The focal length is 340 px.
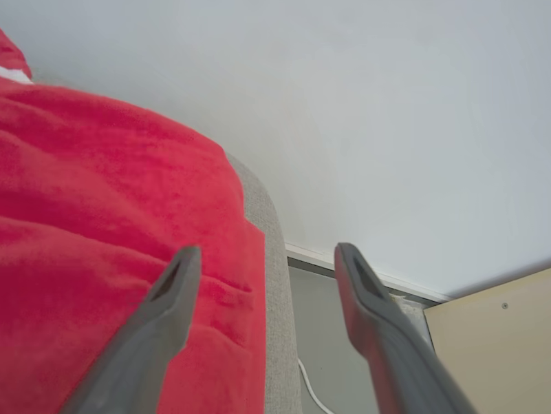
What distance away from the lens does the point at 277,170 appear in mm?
451

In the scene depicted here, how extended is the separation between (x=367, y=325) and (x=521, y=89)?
0.41 meters

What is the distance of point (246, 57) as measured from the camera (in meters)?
0.34

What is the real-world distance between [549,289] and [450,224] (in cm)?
34.0

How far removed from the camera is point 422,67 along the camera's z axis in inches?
13.84

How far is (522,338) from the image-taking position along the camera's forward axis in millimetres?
664

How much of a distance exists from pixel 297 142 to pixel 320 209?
12.4cm

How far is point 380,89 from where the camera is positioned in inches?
14.55

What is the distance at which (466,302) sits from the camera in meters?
0.72

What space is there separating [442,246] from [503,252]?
129 millimetres

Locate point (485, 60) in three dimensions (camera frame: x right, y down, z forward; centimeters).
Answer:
(21.0, -14.6, 34.5)

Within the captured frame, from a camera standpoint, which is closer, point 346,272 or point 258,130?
point 346,272

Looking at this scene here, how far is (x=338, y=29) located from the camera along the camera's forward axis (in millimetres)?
326

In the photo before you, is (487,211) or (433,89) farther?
(487,211)

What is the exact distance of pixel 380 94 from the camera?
0.37 meters

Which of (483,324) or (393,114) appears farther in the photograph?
(483,324)

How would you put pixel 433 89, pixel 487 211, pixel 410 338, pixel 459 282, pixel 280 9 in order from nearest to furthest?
pixel 410 338 → pixel 280 9 → pixel 433 89 → pixel 487 211 → pixel 459 282

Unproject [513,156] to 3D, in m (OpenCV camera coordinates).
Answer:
(0.307, -0.066, 0.434)

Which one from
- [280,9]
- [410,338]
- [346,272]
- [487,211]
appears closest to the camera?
[410,338]

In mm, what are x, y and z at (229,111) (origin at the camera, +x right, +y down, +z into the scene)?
(-50, -104, 387)

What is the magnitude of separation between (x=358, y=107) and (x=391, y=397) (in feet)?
1.18

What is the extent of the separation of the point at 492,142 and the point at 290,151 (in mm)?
250

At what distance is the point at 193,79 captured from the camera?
359 mm
